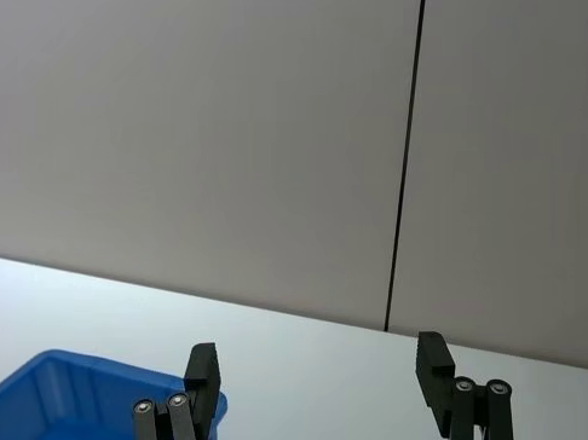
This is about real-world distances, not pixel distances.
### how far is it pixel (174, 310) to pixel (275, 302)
about 12.6 cm

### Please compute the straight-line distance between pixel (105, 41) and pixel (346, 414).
about 48.4 cm

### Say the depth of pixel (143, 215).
about 62.6 cm

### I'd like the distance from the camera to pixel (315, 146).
about 51.6 cm

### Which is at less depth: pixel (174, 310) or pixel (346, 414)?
pixel (346, 414)

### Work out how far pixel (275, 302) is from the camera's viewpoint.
about 60.4 cm

